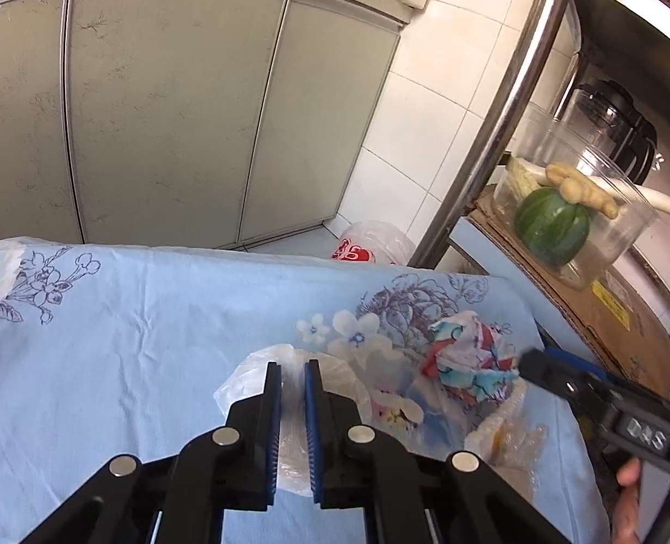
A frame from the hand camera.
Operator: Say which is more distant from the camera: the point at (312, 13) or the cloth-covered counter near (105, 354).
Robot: The point at (312, 13).
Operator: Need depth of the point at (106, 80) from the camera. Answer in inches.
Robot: About 14.8 in.
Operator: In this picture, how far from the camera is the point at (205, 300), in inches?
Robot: About 8.4 in.
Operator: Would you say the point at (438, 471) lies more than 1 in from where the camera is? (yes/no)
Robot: Yes.
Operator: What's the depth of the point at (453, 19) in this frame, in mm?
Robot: About 616 mm.
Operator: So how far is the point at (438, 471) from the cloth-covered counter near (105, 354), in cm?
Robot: About 18.7 cm.
